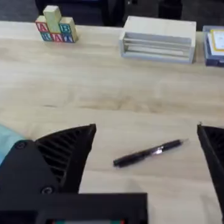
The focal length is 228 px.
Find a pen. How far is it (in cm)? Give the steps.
Location: (148, 152)
Edges: (113, 165), (183, 141)
Size in the image = √((183 − 113)² + (165 − 141)²) = 74 px
Actual size ≈ 13.5 cm
Depth = focal length × actual size ÷ size in the image = 228 × 13.5 ÷ 74 = 41.6 cm
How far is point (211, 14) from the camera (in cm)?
249.6
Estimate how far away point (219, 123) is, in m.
0.458
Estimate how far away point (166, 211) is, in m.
0.356
